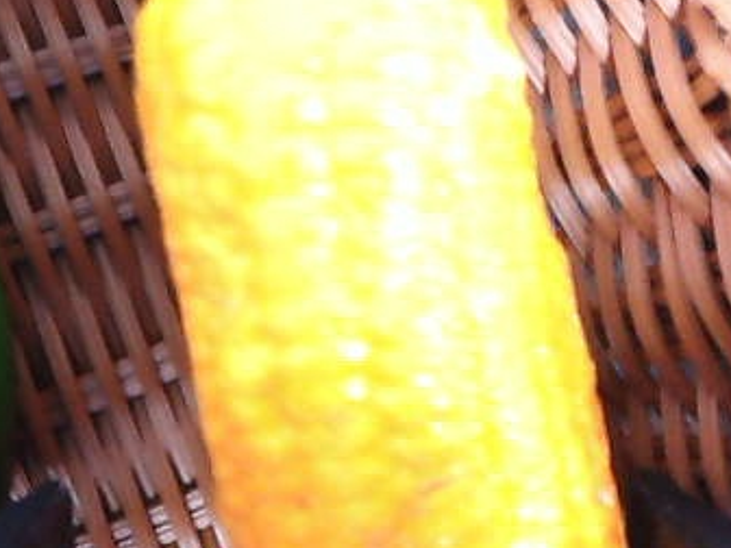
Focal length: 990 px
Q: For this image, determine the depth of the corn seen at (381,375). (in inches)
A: 3.8 in.
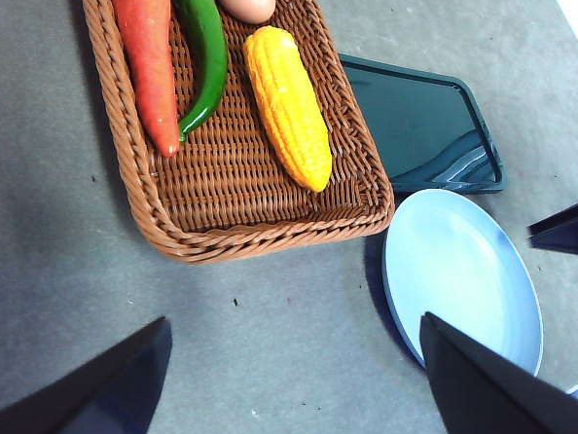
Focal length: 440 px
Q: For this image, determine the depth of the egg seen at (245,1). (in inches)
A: 15.2 in.
